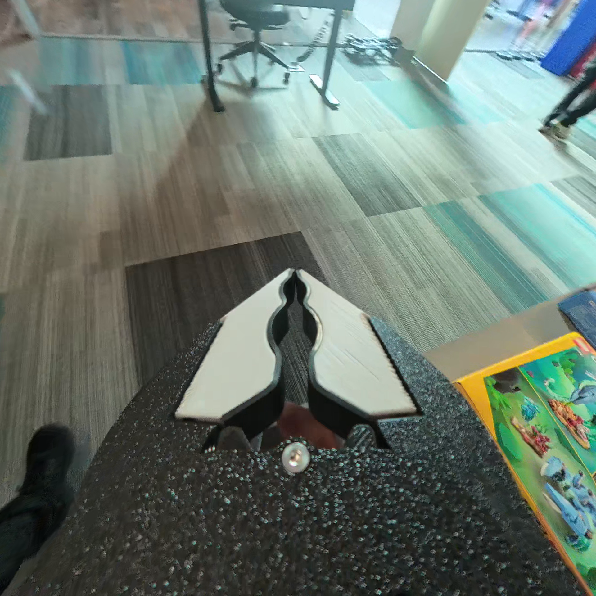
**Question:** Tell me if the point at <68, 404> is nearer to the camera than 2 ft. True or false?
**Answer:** false

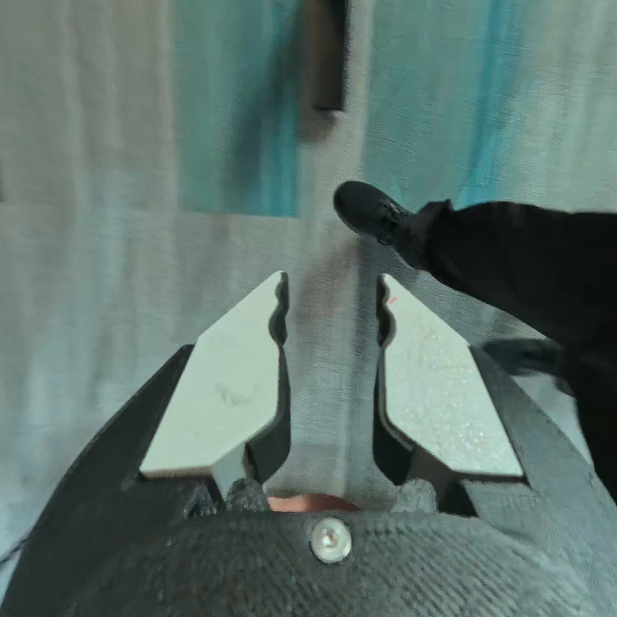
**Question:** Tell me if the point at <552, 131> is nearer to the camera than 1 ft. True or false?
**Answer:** false

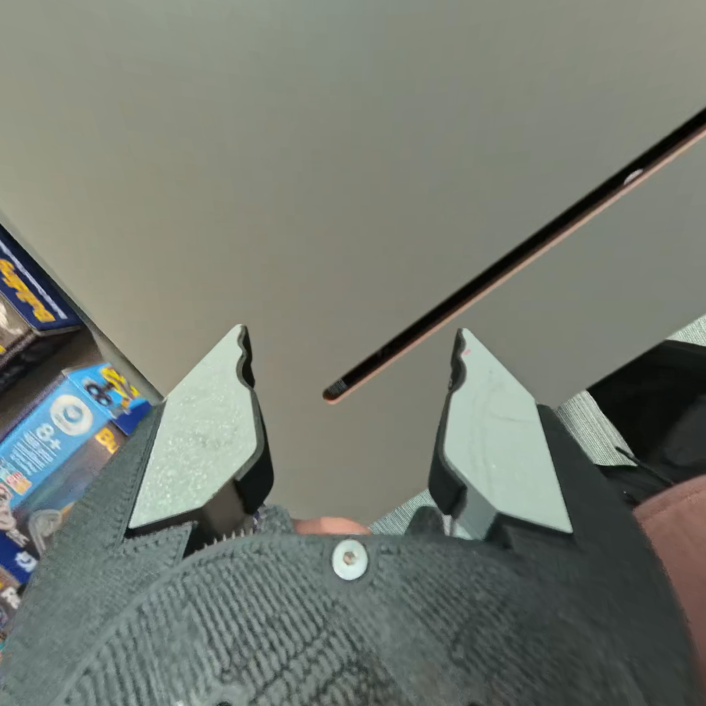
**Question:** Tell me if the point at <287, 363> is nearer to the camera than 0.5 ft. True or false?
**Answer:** false

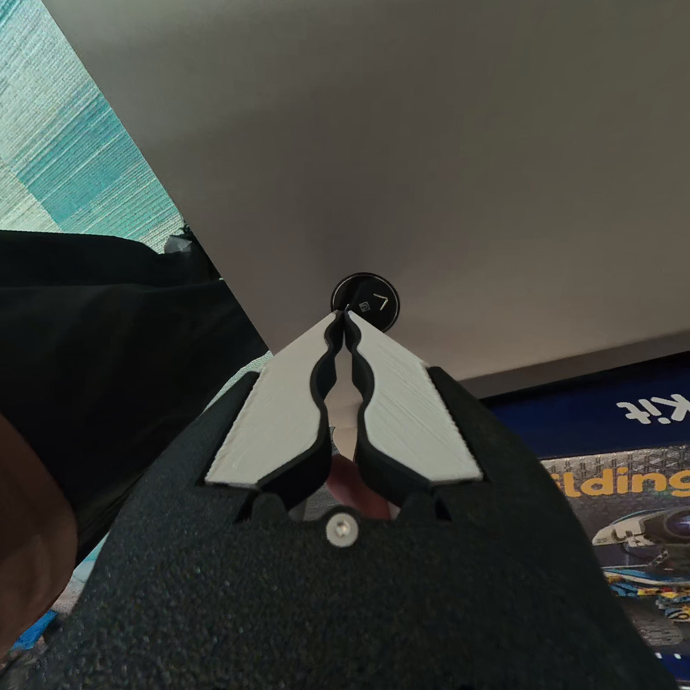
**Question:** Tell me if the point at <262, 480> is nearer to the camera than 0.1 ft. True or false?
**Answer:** false

